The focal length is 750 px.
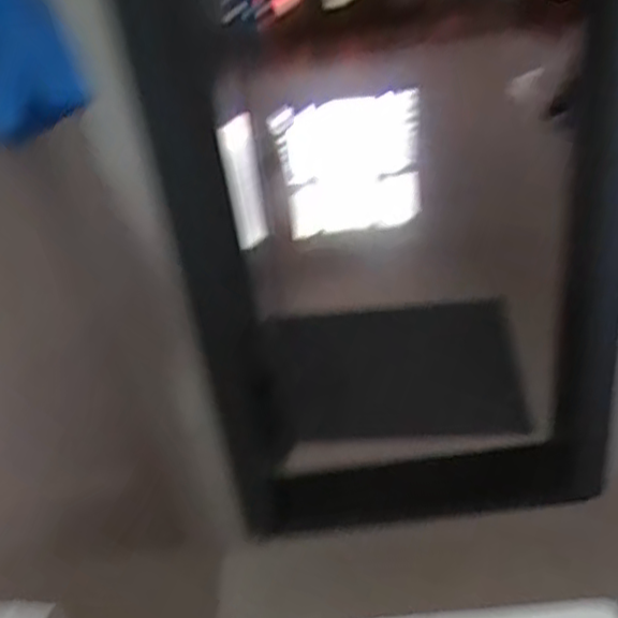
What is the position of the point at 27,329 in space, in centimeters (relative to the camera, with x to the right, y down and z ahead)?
(-54.0, 4.2, 145.7)

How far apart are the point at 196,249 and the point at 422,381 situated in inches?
20.89

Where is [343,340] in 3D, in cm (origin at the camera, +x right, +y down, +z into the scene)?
(7.2, 6.7, 156.0)

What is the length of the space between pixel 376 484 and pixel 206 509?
1.293ft

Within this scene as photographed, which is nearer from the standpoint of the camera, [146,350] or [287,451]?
[146,350]

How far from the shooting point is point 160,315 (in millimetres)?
1405

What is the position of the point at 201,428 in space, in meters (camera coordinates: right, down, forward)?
(-0.215, 0.239, 1.492)

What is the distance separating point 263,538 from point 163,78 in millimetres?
917

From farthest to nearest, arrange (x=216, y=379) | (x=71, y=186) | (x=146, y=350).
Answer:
(x=216, y=379)
(x=146, y=350)
(x=71, y=186)

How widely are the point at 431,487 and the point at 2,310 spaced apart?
0.982m

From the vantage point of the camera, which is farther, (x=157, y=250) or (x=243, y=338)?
(x=243, y=338)

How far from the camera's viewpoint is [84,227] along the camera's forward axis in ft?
4.344

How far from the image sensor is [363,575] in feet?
5.163

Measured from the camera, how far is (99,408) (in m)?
1.527

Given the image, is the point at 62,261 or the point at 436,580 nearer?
the point at 62,261

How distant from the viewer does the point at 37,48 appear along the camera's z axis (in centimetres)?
78.9

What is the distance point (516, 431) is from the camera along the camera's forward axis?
1609mm

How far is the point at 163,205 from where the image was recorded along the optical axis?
1.276m

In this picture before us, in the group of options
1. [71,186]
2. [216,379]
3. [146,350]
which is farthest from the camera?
[216,379]

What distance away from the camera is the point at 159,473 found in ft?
5.126

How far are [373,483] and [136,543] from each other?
542mm

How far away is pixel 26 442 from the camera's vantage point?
1560 mm

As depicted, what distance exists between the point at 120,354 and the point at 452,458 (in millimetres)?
754
